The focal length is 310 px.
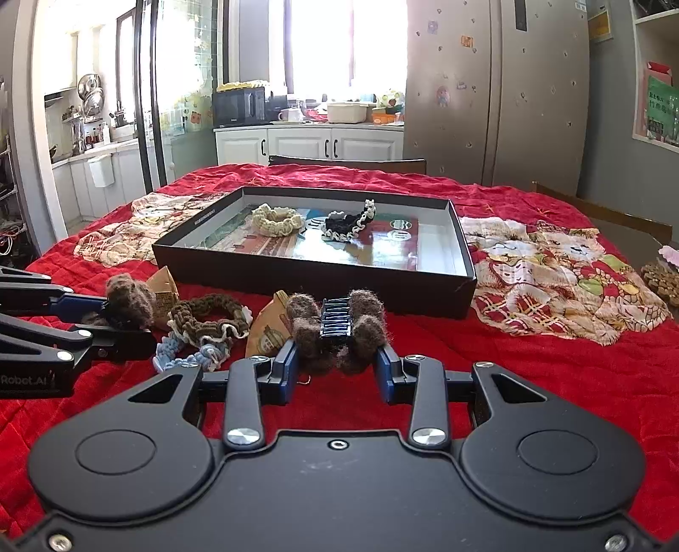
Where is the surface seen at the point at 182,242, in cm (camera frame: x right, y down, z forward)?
(-18.6, -3.0, 34.8)

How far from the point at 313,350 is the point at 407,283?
5.46 inches

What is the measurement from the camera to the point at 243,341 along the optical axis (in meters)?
0.229

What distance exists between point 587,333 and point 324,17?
8.373ft

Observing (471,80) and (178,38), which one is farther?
(178,38)

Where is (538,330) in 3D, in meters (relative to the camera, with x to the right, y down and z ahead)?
(0.176, 0.056, 0.233)

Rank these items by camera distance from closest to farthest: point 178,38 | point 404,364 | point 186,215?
1. point 404,364
2. point 186,215
3. point 178,38

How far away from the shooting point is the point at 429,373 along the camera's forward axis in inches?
3.36

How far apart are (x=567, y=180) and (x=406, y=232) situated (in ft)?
4.410

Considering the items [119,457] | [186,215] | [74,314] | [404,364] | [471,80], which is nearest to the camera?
[119,457]

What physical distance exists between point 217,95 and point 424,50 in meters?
1.503

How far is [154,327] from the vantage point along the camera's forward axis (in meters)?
0.234

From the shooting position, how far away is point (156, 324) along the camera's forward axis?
0.230m

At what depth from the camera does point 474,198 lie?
555 millimetres

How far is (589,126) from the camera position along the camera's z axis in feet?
3.525

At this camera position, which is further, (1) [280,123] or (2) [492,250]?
(1) [280,123]

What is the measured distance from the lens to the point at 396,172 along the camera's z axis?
2.683 ft

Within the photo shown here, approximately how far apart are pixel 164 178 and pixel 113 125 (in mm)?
2096

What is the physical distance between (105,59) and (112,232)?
3.982 meters

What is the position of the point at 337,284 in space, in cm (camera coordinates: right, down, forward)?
(0.0, 1.4, 26.5)

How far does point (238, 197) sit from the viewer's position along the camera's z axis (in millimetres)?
466

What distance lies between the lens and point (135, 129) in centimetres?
260.0

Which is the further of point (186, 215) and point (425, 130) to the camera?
point (425, 130)
